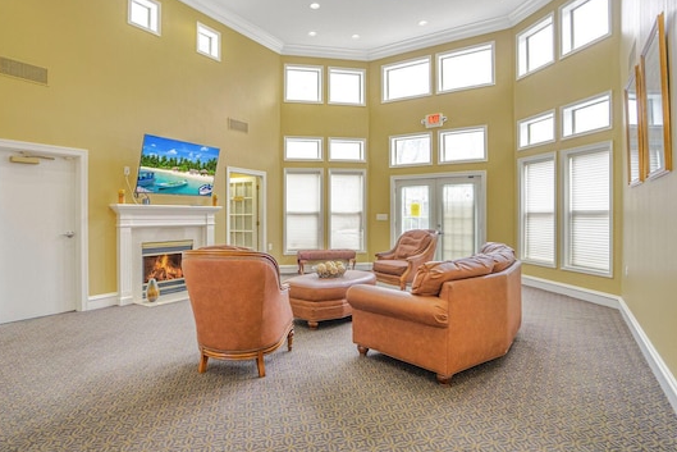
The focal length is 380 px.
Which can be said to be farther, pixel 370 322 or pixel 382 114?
pixel 382 114

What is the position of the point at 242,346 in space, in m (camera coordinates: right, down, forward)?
(-0.75, 0.93, 2.93)

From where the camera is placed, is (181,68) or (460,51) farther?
(460,51)

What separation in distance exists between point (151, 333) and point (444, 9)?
7.07 meters

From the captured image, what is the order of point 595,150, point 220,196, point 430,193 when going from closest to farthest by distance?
point 595,150, point 220,196, point 430,193

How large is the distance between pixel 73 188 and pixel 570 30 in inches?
306

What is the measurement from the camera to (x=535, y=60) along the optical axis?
22.7ft

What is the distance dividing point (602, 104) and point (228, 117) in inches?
239

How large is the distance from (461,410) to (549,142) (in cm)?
546

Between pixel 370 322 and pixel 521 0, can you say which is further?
pixel 521 0

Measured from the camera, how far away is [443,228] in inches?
318

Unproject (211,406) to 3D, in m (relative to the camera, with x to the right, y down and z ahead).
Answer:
(-0.84, 1.19, 2.50)

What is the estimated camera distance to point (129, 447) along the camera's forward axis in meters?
2.03

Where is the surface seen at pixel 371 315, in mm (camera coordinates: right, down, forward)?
(278, 771, 3317)

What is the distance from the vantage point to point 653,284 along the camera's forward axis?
11.0 feet

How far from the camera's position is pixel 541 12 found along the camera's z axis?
6.58m

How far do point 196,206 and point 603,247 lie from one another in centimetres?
618

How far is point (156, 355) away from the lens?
3411 mm

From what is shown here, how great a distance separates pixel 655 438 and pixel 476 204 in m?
5.74

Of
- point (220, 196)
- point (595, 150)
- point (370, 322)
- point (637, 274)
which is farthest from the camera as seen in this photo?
point (220, 196)

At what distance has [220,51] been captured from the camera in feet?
22.3

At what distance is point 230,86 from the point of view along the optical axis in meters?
7.01

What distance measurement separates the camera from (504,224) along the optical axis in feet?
24.2
